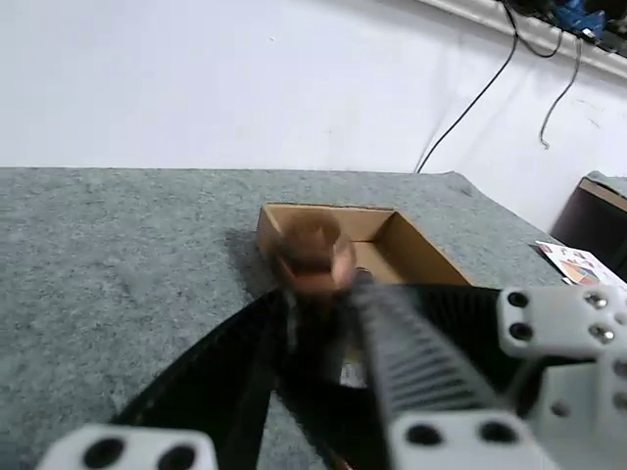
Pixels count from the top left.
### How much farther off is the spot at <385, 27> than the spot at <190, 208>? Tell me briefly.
Approximately 4.5 inches.

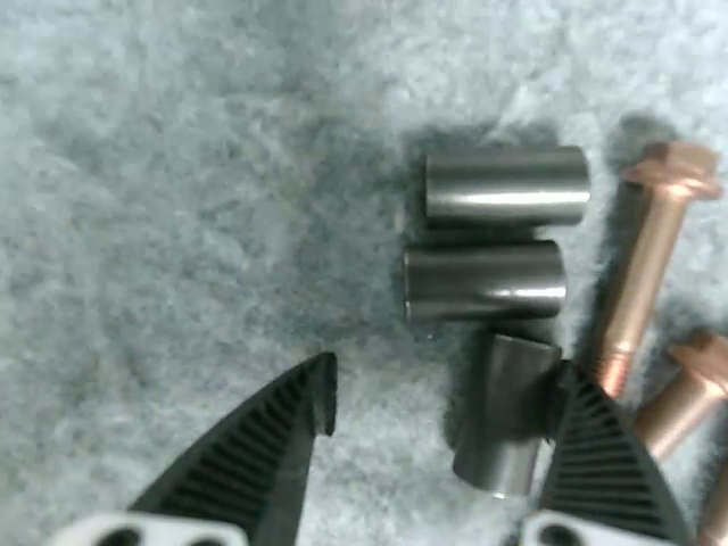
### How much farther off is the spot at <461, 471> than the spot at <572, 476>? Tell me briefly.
Approximately 1.2 inches.

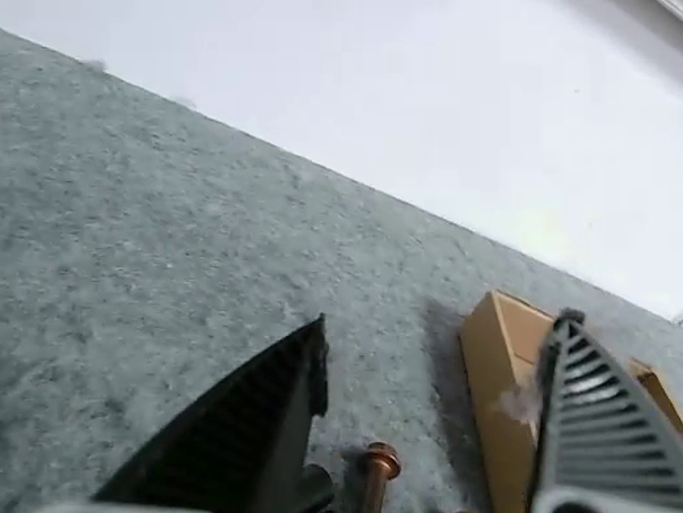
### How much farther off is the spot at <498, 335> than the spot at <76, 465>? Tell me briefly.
Approximately 5.8 inches.

